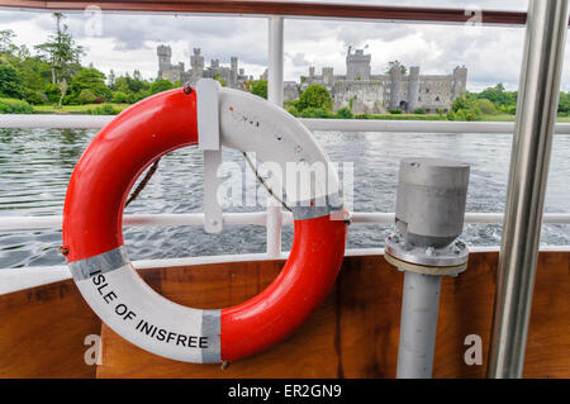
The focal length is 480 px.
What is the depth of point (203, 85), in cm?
126.1
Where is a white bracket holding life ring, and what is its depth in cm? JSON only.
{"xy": [209, 150], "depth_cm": 133.6}
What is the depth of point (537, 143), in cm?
112.6
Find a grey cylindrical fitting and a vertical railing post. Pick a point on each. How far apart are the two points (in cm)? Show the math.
Grey cylindrical fitting: at (431, 200), depth: about 119.9 cm
Vertical railing post: at (278, 100), depth: about 144.8 cm
Offset across the image: about 49.6 cm
Depth offset = 144.8 - 119.9 = 24.9 cm
Distance = sqrt(offset across the image^2 + depth offset^2) = sqrt(49.6^2 + 24.9^2) = 55.5 cm
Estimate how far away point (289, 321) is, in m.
1.350
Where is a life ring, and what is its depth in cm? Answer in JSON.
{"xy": [117, 269], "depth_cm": 132.3}
